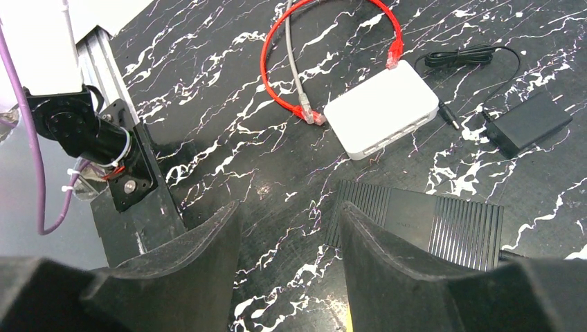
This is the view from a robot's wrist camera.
Along the approach direction, how far is the black power adapter at pixel (536, 117) past the fingertips?
=> around 11.2 cm
Along the approach direction, how far is the black power lead at pixel (475, 54) past the fingertips?
=> around 19.9 cm
The gripper needs to line up with the black power lead at pixel (475, 54); what side-to-side move does that take?
=> 19.6 cm to the right
how far sideways is the black power adapter at pixel (536, 117) from the tool tip
=> 21.8 cm to the right
